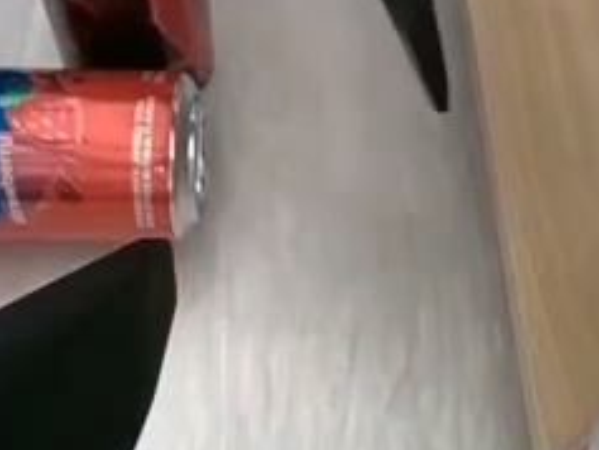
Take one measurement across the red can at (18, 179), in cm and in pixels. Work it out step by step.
Physical size ≈ 6.0 cm
Endpoints: (18, 72), (18, 238)
Apparent size = 238 − 72 = 166 px
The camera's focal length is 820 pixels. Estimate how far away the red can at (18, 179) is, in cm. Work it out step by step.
Distance = focal length × physical size / apparent size = 820 × 6.0 / 166 = 29.6 cm
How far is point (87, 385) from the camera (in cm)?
8.2
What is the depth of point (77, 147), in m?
0.28
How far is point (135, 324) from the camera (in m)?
0.09
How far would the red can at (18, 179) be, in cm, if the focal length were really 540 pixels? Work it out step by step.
Distance = focal length × physical size / apparent size = 540 × 6.0 / 166 = 19.5 cm
